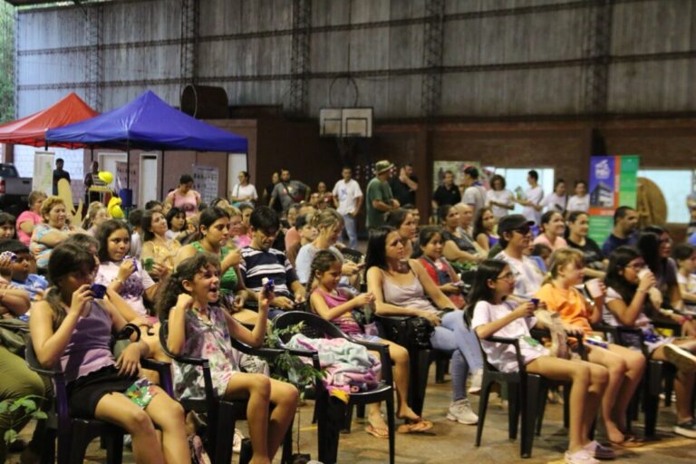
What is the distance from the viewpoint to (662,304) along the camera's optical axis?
6.55 metres

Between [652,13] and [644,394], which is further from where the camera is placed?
[652,13]

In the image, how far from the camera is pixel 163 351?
424cm

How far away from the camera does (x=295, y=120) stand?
22.9 metres

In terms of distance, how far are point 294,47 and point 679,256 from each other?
16.7m

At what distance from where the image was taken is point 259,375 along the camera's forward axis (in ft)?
13.5

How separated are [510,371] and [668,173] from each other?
13.1 m

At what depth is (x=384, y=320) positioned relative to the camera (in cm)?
579

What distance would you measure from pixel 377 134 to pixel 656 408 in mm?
16130

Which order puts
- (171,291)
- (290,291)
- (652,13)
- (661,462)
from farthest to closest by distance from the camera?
(652,13) > (290,291) > (661,462) > (171,291)

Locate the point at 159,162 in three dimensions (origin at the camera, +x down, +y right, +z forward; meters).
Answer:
(-1.81, -4.90, 24.08)

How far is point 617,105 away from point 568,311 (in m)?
13.2

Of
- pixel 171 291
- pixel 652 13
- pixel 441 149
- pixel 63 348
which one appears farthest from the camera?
pixel 441 149

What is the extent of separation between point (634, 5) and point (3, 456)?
16.3 meters

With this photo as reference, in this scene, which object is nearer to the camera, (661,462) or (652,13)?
(661,462)

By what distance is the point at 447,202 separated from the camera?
587 inches

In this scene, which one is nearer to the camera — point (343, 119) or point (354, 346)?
point (354, 346)

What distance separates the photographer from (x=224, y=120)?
2211 cm

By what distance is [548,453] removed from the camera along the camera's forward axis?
5324mm

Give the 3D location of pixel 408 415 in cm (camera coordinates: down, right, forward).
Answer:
(111, 36, 558)

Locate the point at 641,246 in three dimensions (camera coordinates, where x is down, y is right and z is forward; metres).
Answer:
(0.11, 2.15, 6.77)

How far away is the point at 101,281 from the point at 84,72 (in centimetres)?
2372

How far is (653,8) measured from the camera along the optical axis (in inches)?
688
